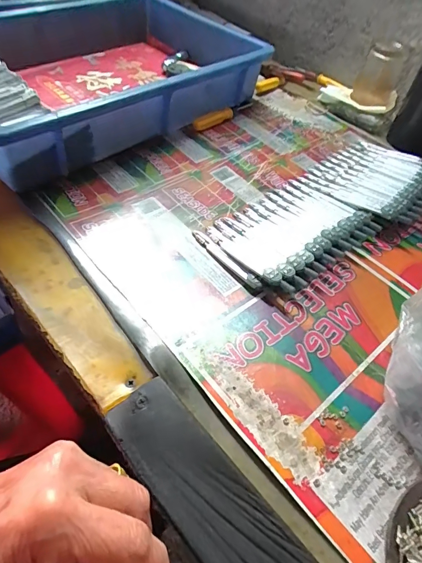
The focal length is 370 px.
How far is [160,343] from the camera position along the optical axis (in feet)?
0.98

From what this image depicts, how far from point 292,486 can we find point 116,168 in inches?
14.60

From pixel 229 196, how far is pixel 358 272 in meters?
0.17

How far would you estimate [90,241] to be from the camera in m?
0.36

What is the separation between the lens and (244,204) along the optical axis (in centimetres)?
42.7

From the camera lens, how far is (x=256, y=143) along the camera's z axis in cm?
50.9

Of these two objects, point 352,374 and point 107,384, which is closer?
point 107,384

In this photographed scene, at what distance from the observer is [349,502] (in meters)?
0.25

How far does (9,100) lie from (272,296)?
37.0 cm

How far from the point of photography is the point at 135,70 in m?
0.58

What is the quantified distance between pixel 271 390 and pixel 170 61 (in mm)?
531

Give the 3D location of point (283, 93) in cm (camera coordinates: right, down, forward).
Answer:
(11.7, -30.5, 60.4)

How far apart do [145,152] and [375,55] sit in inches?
14.59

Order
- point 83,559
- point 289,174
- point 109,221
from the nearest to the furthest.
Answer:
1. point 83,559
2. point 109,221
3. point 289,174

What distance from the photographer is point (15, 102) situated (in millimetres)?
428

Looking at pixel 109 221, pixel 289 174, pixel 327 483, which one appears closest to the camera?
pixel 327 483

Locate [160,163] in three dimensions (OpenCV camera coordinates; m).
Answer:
(-0.062, -0.143, 0.454)

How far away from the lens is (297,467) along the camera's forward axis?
25.4 cm

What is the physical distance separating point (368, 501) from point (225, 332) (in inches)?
6.07

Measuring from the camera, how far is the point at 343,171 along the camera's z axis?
47.4 centimetres

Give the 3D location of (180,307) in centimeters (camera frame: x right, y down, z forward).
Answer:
(-2.7, 2.2, 32.5)

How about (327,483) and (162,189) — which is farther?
(162,189)

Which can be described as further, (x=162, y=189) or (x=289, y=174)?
(x=289, y=174)
